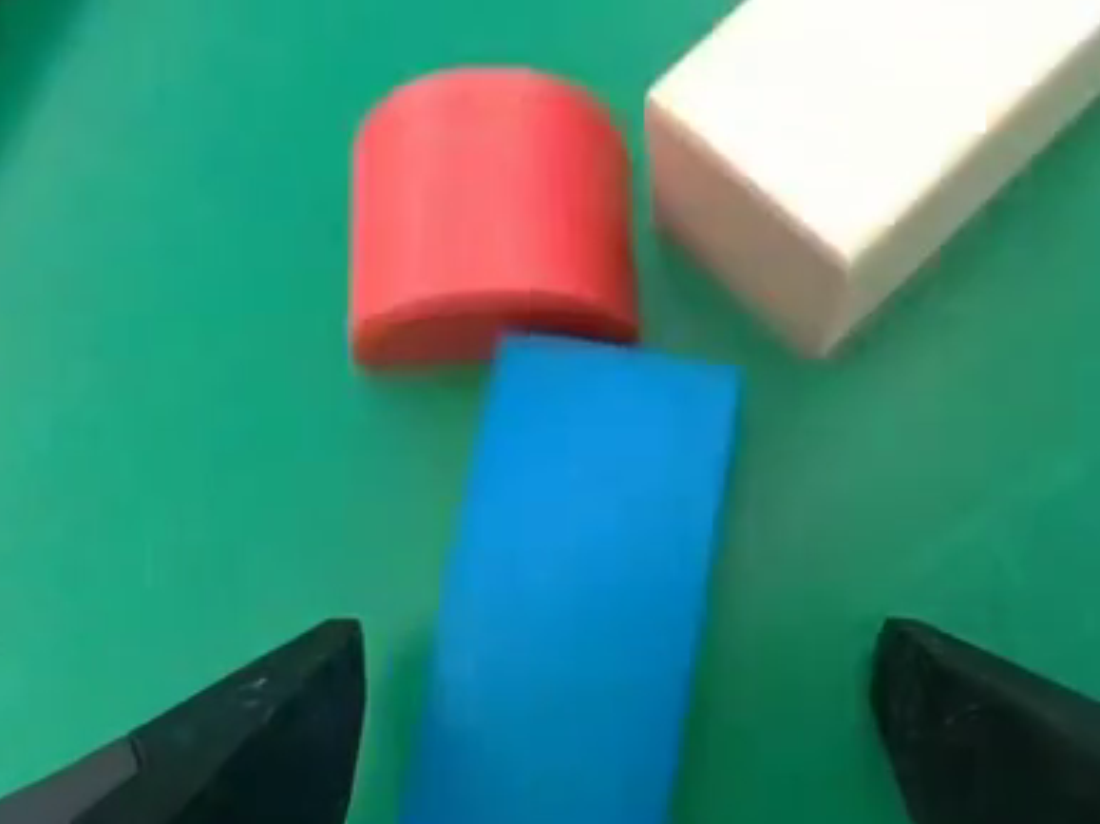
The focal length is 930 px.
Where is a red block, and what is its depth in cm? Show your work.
Position in the image: (494, 215)
Edges: (352, 223), (631, 209)
Apparent span = √((631 - 352)² + (223 - 209)²) = 279 px
Actual span ≈ 3.4 cm
Distance from the camera = focal length · actual span / apparent span = 930 · 3.4 / 279 = 11.3 cm
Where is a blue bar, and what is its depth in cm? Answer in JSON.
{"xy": [574, 611], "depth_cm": 9.4}
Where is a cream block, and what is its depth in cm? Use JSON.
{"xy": [904, 124], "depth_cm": 8.8}
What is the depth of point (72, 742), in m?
0.123
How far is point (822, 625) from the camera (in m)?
0.109
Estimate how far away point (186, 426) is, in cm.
12.9
